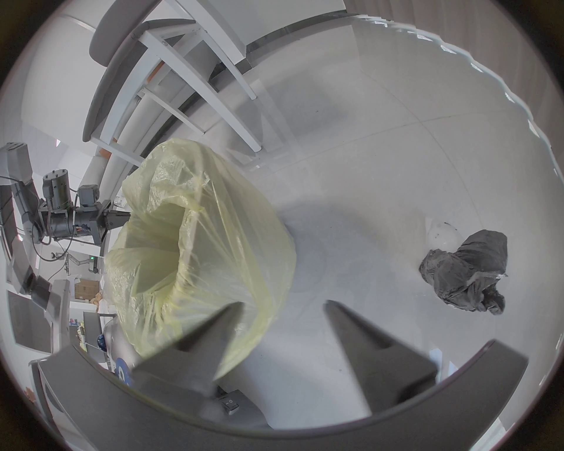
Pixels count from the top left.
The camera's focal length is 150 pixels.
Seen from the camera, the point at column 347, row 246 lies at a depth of 27 centimeters.
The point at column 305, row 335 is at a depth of 25 centimeters.
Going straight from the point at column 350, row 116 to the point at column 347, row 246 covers 34 centimeters.
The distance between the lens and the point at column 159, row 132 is 116 centimeters.
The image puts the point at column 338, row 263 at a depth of 26 centimeters.
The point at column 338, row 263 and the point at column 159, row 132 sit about 194 centimeters from each other.
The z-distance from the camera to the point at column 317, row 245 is 29 centimeters.
